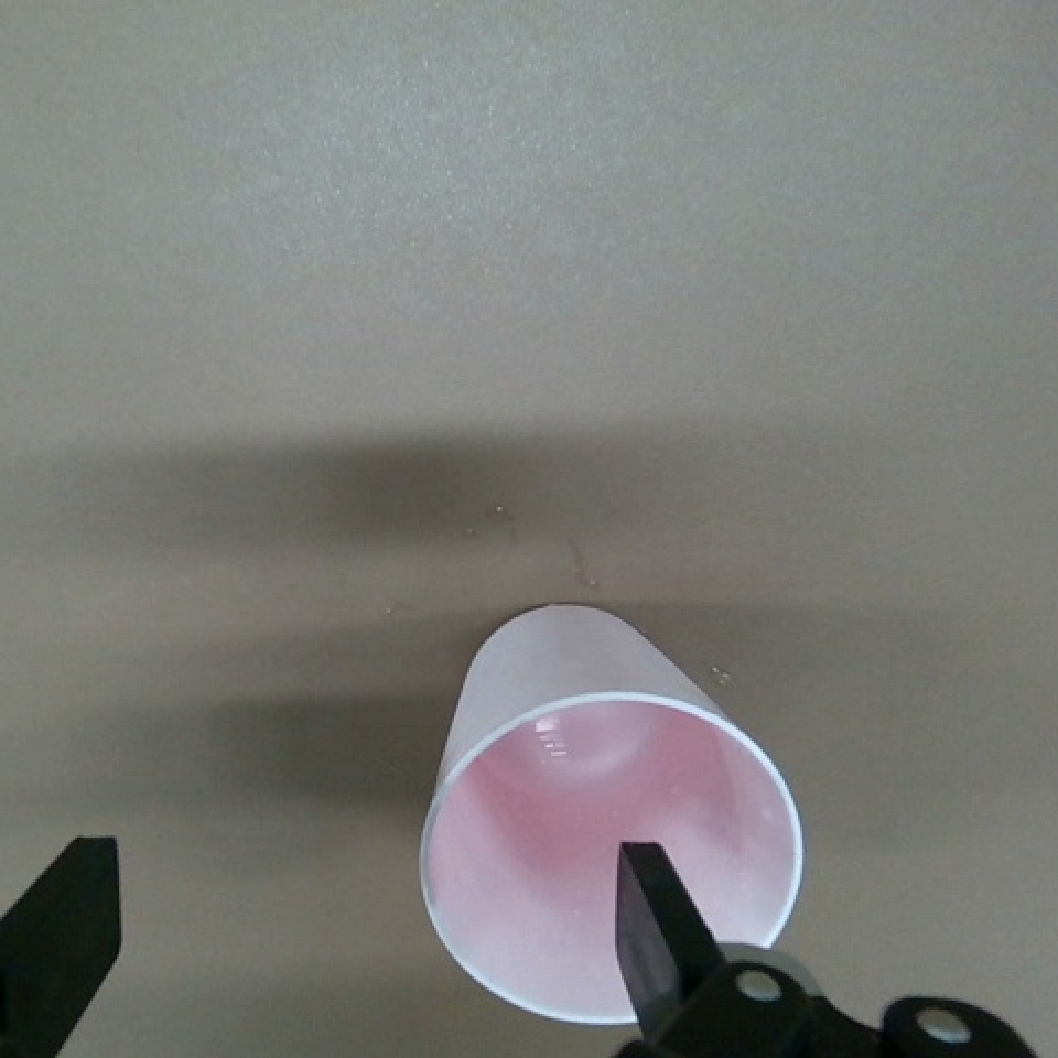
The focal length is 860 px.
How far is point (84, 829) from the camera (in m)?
0.26
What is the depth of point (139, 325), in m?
0.22
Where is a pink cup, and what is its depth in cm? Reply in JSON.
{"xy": [587, 748], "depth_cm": 24.3}
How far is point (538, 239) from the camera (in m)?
0.22
